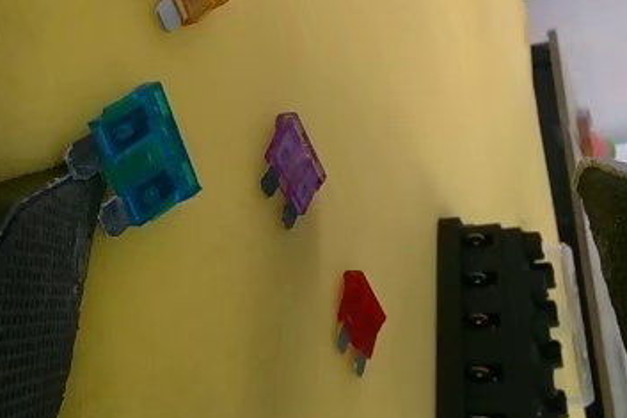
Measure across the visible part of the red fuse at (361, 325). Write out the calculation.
Actual size ≈ 2.4 cm
Endpoints: (361, 273), (361, 374)
Size in pixels = 374 - 273 = 101 px
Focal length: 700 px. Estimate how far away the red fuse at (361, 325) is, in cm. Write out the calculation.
Depth = focal length * actual size / size in pixels = 700 * 2.4 / 101 = 16.6 cm
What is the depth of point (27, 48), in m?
0.090
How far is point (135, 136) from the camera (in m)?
0.098
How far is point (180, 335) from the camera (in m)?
0.106
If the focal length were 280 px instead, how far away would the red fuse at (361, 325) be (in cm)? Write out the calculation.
Depth = focal length * actual size / size in pixels = 280 * 2.4 / 101 = 6.7 cm
